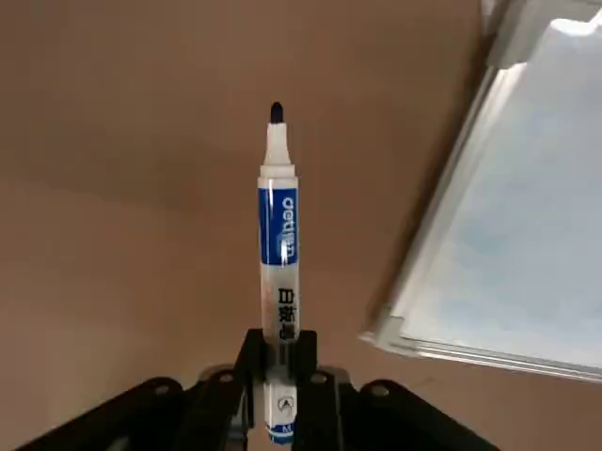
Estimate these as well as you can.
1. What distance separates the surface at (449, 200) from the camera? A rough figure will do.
27 cm
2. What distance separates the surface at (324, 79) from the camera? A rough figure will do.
23 cm
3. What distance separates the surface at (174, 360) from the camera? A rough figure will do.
39 cm
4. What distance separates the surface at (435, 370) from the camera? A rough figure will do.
38 cm
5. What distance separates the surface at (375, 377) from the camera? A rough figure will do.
39 cm
